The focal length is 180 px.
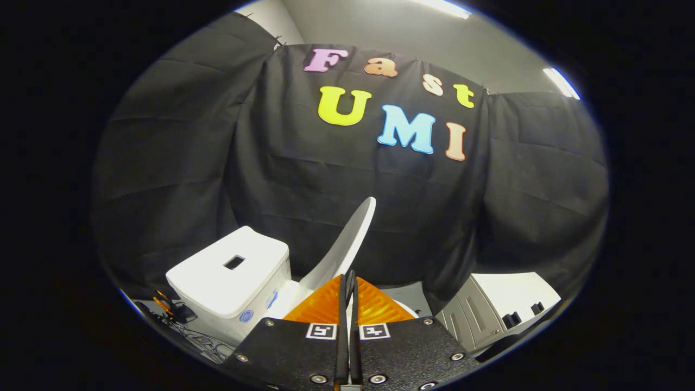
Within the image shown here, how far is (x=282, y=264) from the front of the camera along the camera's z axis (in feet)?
1.438

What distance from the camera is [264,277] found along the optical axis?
33.7 centimetres

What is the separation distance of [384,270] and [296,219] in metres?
0.765

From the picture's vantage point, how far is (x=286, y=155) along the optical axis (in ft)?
3.288

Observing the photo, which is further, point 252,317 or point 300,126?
point 300,126

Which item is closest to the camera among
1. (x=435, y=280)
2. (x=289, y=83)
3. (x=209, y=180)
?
(x=209, y=180)

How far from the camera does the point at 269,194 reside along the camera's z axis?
1058 millimetres

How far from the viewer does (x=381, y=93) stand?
0.998 meters

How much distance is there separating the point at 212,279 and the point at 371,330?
1.240 feet

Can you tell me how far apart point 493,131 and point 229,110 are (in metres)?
1.857

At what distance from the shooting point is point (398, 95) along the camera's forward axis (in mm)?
999

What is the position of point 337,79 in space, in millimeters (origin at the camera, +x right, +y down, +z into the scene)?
(-101, -1013, 975)

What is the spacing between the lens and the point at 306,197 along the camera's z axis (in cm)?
107.3

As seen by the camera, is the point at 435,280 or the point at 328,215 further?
the point at 435,280

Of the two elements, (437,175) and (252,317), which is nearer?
(252,317)

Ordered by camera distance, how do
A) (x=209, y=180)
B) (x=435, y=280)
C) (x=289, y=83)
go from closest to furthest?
(x=209, y=180) < (x=289, y=83) < (x=435, y=280)

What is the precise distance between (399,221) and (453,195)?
1.482ft

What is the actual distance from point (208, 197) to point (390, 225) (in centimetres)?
115.0

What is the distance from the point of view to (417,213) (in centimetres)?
112.5

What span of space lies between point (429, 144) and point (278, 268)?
3.734 feet

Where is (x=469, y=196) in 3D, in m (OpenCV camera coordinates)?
(0.855, -0.053, 1.099)

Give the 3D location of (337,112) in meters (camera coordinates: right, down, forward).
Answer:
(-0.090, -0.654, 0.995)

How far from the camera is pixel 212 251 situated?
337mm
